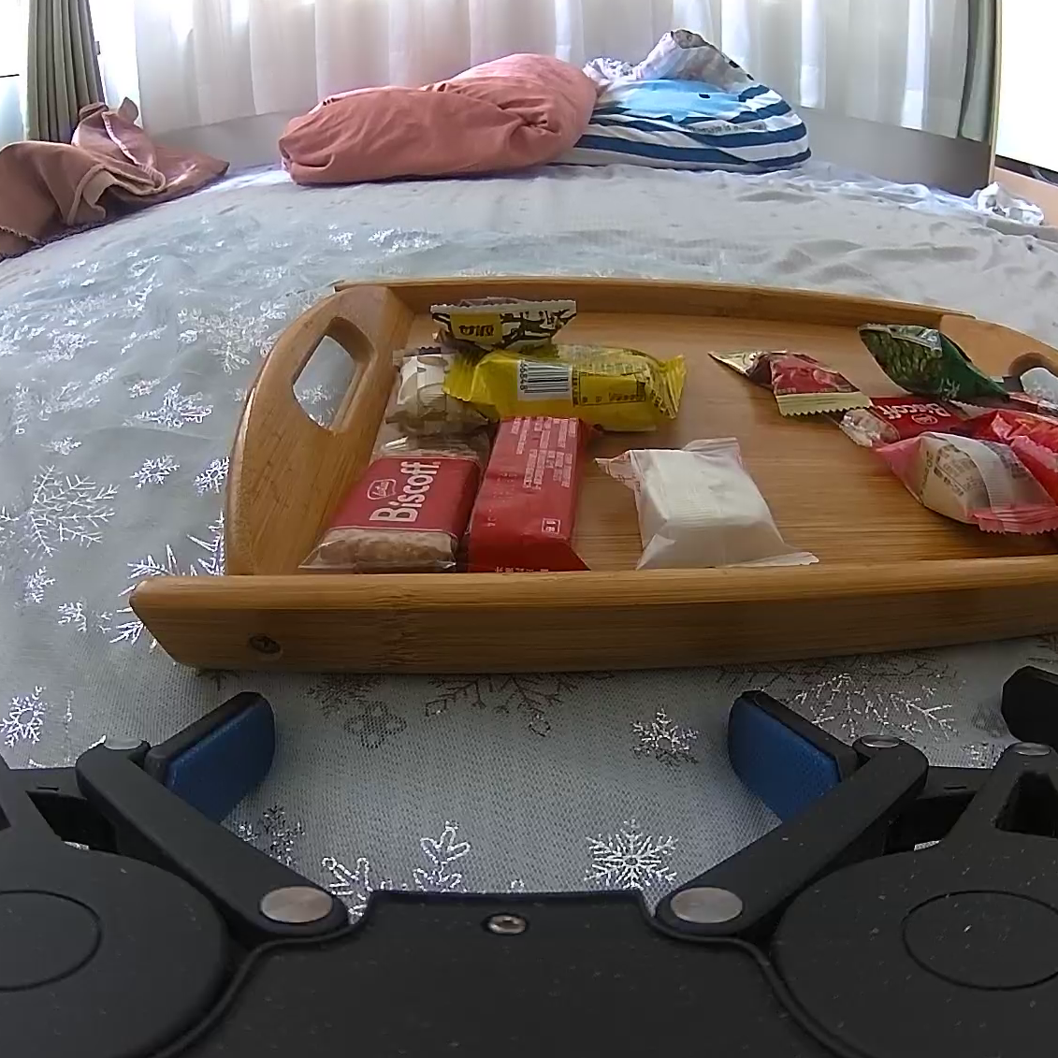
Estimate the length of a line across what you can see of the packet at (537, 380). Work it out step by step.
Real size ≈ 8.2 cm
Endpoints: (448, 372), (680, 395)
Apparent size = √((680 - 448)² + (395 - 372)²) = 233 px
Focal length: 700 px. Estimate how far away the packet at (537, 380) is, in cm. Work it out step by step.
Depth = focal length · real size / apparent size = 700 · 8.2 / 233 = 24.6 cm
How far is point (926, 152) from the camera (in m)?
1.35
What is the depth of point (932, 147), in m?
1.34
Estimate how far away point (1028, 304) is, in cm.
47.5
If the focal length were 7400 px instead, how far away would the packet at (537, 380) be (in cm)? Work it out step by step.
Depth = focal length · real size / apparent size = 7400 · 8.2 / 233 = 260.4 cm
